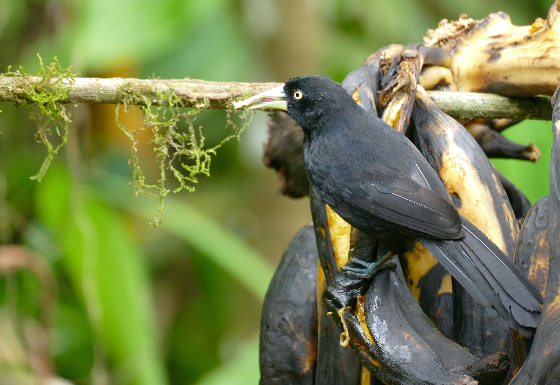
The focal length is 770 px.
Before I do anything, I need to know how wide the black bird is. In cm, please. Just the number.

9.0

